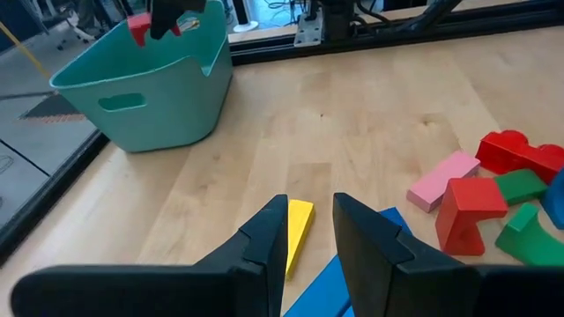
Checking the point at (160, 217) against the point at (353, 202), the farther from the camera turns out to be the point at (160, 217).
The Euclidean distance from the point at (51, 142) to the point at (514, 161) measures 291.4 centimeters.
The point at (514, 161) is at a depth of 25.3 centimeters.
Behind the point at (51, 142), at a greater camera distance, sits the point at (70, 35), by 185.0 centimeters.
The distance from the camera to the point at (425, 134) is 33.0 centimeters.
